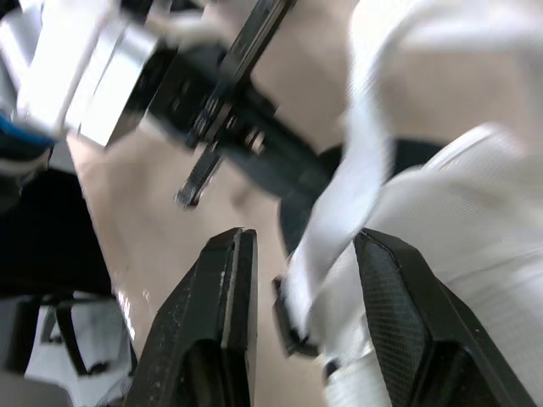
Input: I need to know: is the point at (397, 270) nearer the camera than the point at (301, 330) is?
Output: Yes.
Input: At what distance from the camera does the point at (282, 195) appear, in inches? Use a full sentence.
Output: The distance from the camera to the point at (282, 195) is 6.0 inches.
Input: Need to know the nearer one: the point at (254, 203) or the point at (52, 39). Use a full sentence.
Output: Comparing the point at (254, 203) with the point at (52, 39), the nearer to the camera is the point at (52, 39).
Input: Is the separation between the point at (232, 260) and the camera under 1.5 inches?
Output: No.
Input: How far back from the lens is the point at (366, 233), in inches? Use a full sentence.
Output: The point at (366, 233) appears at a camera distance of 3.5 inches.
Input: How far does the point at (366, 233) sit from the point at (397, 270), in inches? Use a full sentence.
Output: The actual distance between the point at (397, 270) and the point at (366, 233) is close to 0.8 inches.
